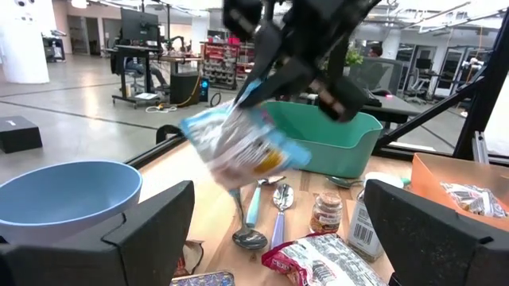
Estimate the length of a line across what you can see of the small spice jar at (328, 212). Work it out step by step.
Real span ≈ 3.8 cm
Edge pixels: (313, 211), (340, 214)
Span in pixels = sqrt((340 - 313)^2 + (214 - 211)^2) = 27 px
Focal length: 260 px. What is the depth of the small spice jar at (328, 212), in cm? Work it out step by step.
Distance = focal length * real span / span in pixels = 260 * 3.8 / 27 = 36.6 cm
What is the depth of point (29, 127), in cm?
267.4
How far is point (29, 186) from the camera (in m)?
0.306
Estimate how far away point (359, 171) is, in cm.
52.1
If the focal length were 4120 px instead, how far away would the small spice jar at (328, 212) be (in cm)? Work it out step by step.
Distance = focal length * real span / span in pixels = 4120 * 3.8 / 27 = 579.9 cm
